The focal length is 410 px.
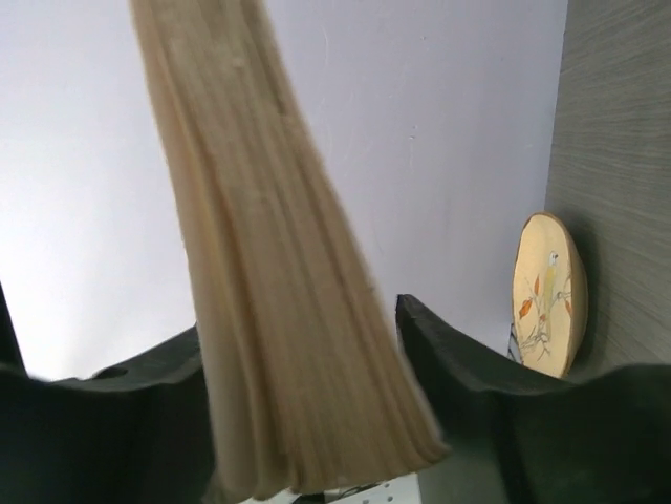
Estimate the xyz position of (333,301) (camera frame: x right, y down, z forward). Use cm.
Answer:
(-0.1, 1.0, 8.0)

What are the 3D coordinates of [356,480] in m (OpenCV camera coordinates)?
(0.003, 0.038, 0.068)

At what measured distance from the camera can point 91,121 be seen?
0.595m

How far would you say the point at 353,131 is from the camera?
0.599 meters

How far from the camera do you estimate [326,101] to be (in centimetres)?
59.3

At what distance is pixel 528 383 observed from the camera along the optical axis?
0.068m

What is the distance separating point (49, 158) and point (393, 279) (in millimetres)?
562

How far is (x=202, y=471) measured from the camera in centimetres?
7.9

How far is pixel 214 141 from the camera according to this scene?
76 millimetres

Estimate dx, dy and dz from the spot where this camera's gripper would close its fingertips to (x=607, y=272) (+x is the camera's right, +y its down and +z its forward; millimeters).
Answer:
(245, 1, 214)

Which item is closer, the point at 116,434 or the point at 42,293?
the point at 116,434

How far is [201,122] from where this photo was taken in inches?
3.01

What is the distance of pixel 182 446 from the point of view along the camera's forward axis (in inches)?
2.70

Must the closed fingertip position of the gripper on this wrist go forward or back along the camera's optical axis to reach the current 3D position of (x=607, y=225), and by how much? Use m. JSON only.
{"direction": "forward", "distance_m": 0.216}

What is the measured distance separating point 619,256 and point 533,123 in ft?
0.912

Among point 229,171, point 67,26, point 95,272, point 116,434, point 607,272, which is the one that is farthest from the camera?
point 95,272

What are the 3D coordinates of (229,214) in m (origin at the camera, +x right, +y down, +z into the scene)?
(-0.020, -0.007, 0.075)

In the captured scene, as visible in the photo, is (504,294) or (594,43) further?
(504,294)

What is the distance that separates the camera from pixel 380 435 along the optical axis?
0.227ft

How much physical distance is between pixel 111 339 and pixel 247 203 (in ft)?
2.516

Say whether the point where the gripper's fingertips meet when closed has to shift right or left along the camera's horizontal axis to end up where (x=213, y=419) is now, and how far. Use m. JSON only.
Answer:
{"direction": "left", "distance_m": 0.021}

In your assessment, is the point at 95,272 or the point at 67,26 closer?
the point at 67,26

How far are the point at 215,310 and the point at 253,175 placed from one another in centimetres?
2.6

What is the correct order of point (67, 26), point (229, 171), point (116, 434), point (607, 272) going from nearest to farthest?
1. point (116, 434)
2. point (229, 171)
3. point (607, 272)
4. point (67, 26)

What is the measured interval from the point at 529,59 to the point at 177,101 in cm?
58.4

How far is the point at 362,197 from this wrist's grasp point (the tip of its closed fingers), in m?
0.488

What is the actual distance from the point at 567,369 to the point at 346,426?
16.37 inches
